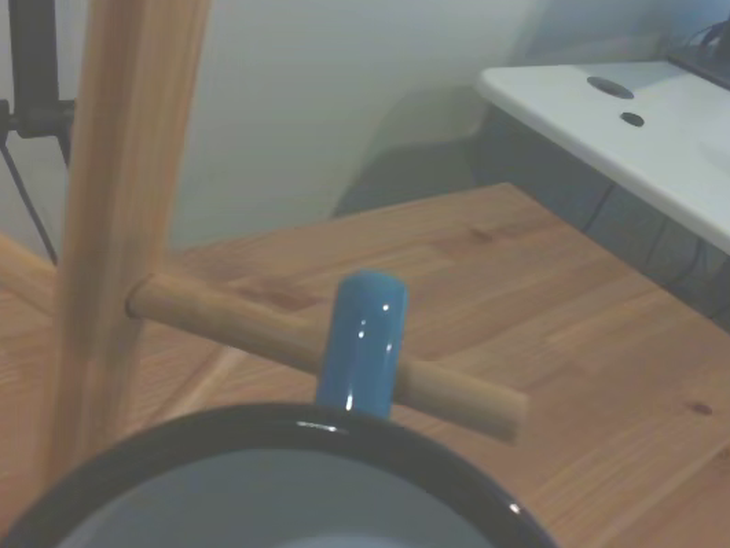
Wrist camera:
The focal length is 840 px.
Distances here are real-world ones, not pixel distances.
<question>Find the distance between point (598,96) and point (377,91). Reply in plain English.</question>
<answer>approx 29.0 centimeters</answer>
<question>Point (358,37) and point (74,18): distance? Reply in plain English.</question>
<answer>I'd say 34.5 centimeters.</answer>
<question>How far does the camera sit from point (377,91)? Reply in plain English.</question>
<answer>That's 104.3 centimeters.</answer>
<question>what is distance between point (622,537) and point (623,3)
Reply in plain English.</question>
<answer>I'd say 102.6 centimeters.</answer>
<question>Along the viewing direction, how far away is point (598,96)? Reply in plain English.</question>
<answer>Roughly 109.3 centimeters from the viewpoint.</answer>
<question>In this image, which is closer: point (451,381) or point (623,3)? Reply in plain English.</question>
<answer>Point (451,381) sits closer.</answer>
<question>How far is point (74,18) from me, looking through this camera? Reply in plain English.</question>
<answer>72.8 centimeters.</answer>
